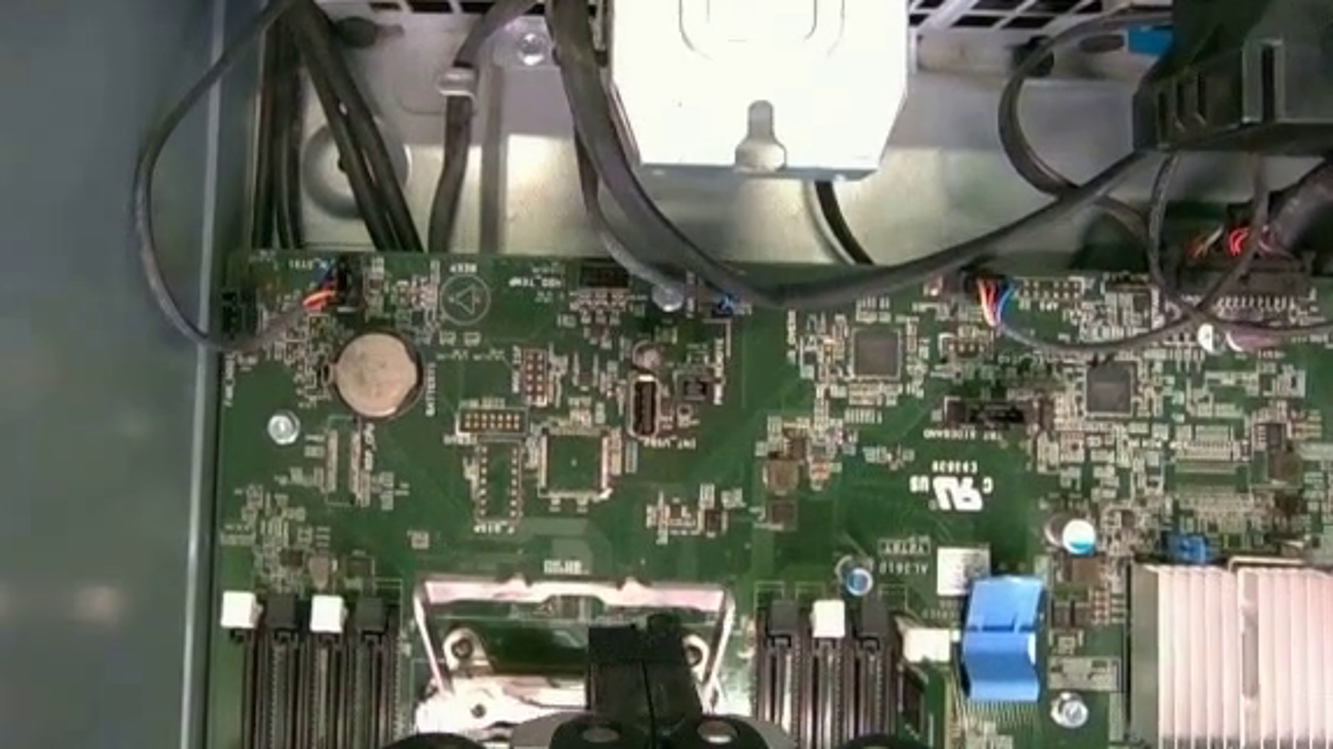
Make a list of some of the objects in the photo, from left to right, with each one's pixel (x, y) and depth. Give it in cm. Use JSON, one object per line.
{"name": "black cable", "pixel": [366, 159], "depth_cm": 24.3}
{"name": "black cable", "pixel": [827, 196], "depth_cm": 23.4}
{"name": "black cable", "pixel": [1020, 152], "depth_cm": 21.7}
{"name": "black cable", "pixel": [1296, 210], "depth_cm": 21.6}

